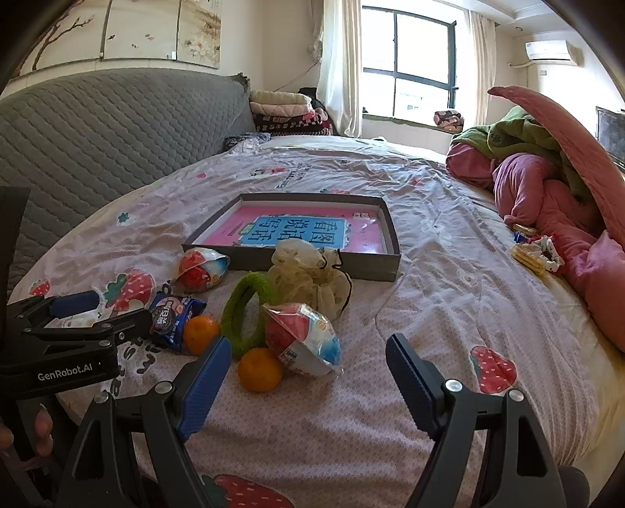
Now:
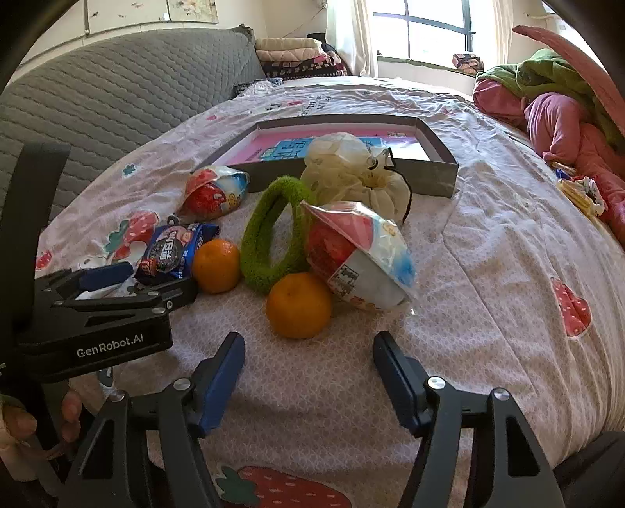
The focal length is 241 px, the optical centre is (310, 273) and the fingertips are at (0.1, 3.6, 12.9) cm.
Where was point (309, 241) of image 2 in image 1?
[267, 330]
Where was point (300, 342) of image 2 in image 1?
[260, 394]
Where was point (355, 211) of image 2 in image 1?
[298, 313]
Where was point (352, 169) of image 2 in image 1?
[306, 269]
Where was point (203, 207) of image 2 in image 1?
[193, 284]
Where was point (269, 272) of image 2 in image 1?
[241, 345]
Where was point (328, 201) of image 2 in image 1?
[285, 296]
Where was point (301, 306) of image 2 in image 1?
[261, 372]
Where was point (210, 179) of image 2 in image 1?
[199, 262]
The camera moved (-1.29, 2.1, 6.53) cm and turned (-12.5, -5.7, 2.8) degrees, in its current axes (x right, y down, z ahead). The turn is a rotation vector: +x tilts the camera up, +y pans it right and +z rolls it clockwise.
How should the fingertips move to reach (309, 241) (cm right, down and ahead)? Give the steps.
Match in image 1: (267, 330)
Lens distortion: too large to triangulate
Estimated depth ≈ 12.0 cm
Right of the camera = (x - centre x) · depth / focal length = (309 - 310) · 12.0 / 241 = 0.0 cm
Down from the camera = (y - centre y) · depth / focal length = (241 - 273) · 12.0 / 241 = -1.6 cm
Offset = (right, down, depth) - fingertips = (0.0, -1.6, 12.0) - (0.1, 3.6, 12.9) = (-0.1, -5.2, -0.9) cm
Between the fingers? no
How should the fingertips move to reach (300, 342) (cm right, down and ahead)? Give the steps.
Match in image 1: (260, 394)
Lens distortion: too large to triangulate
Estimated depth ≈ 12.9 cm
Right of the camera = (x - centre x) · depth / focal length = (300 - 310) · 12.9 / 241 = -0.5 cm
Down from the camera = (y - centre y) · depth / focal length = (342 - 273) · 12.9 / 241 = 3.7 cm
Offset = (right, down, depth) - fingertips = (-0.5, 3.7, 12.9) - (0.1, 3.6, 12.9) = (-0.6, 0.1, 0.0) cm
Between the fingers? yes
